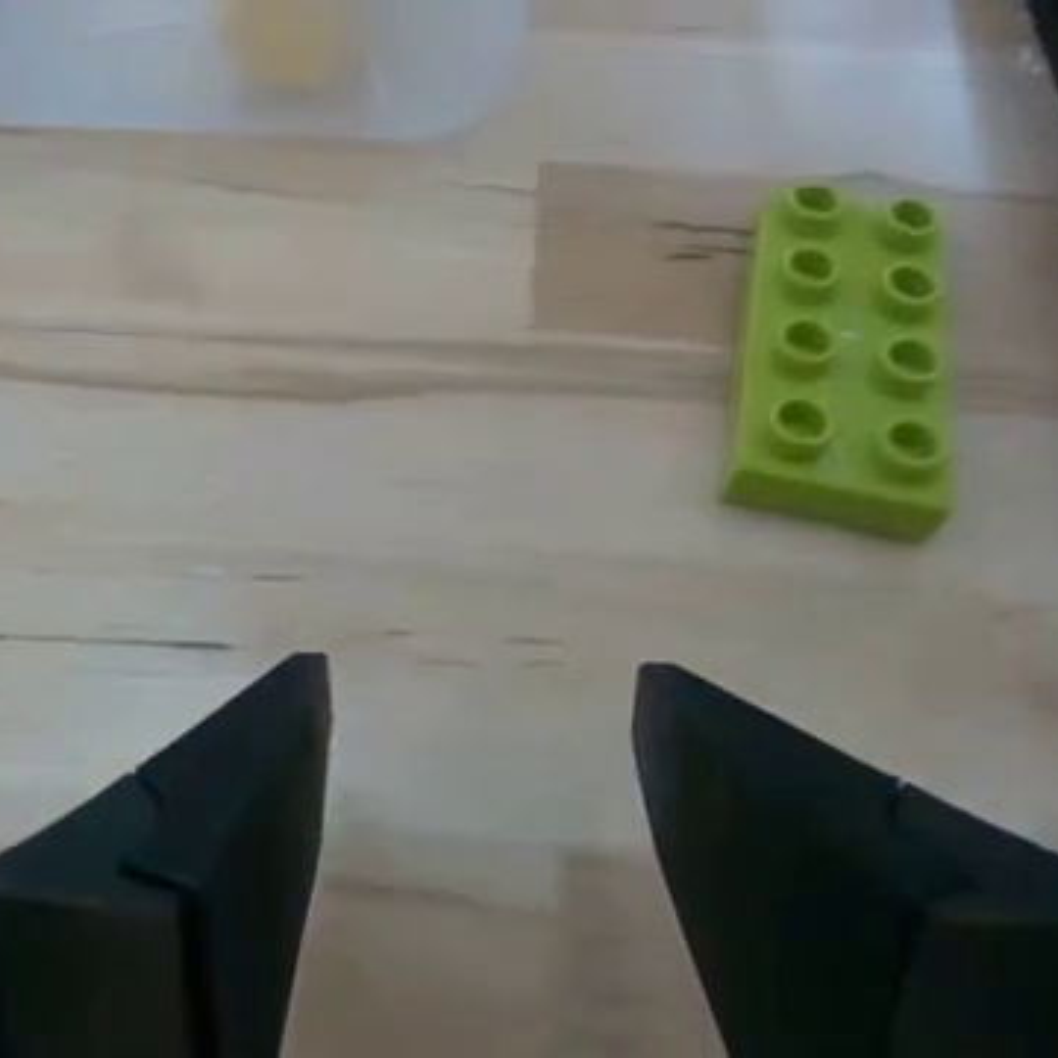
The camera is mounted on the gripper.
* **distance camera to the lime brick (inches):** 6
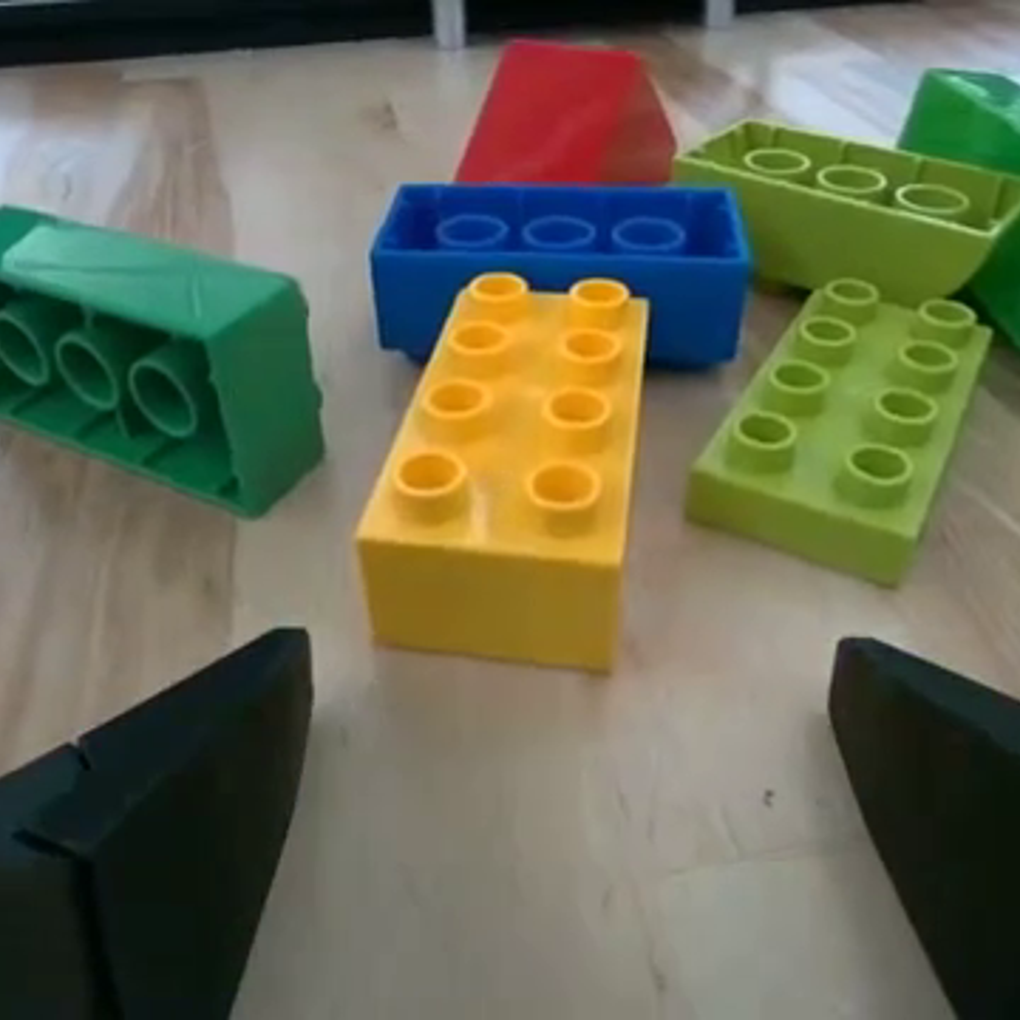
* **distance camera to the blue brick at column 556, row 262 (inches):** 6
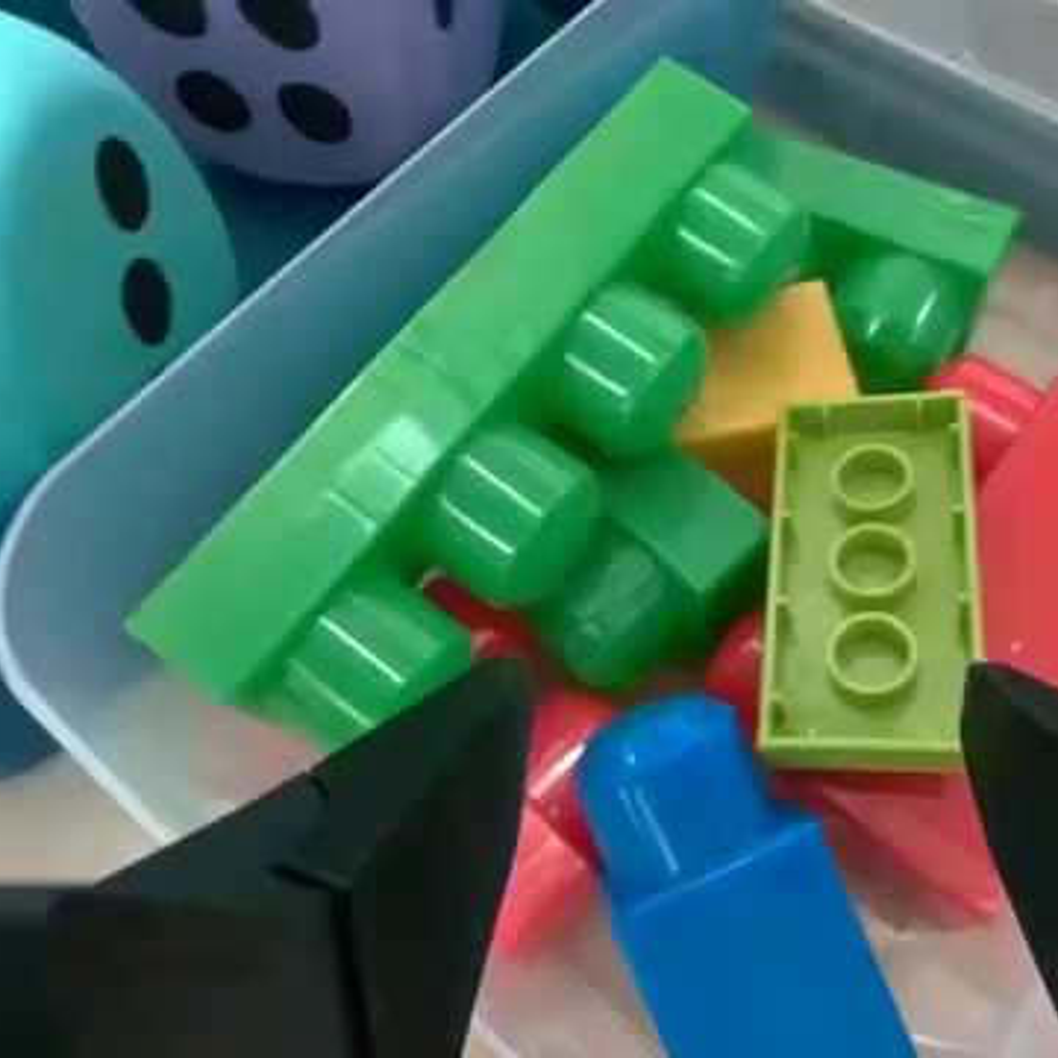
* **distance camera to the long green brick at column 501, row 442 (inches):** 6
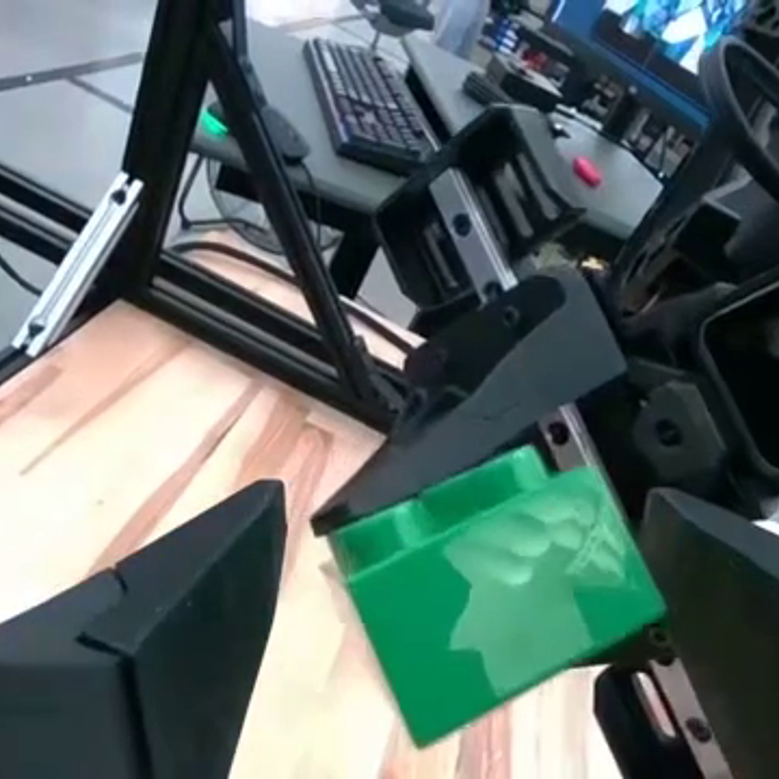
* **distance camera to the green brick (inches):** 3
